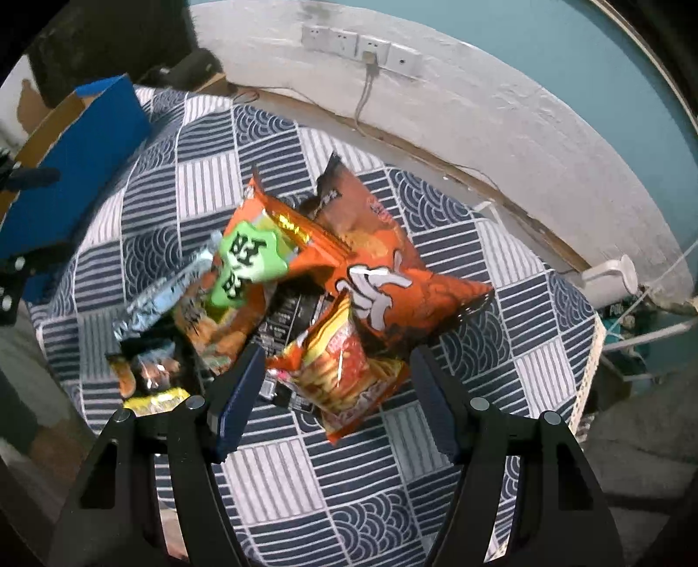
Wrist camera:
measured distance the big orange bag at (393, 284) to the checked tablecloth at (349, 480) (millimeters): 174
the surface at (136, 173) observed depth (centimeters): 24.3
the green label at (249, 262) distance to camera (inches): 6.1
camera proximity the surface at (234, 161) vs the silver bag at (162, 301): silver bag at (162, 301)
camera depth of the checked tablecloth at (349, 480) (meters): 0.188
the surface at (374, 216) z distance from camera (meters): 0.183
